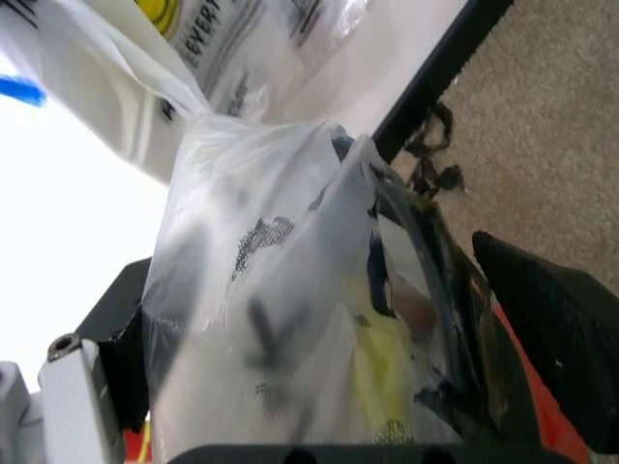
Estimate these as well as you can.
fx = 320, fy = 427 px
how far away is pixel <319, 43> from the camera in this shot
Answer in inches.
12.3 inches.
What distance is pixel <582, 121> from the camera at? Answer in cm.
29.9 centimetres.
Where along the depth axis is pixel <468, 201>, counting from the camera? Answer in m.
0.374 metres.
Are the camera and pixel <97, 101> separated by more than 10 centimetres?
Yes.
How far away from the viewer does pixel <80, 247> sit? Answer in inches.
17.9 inches.
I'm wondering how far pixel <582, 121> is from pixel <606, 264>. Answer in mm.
107 millimetres.
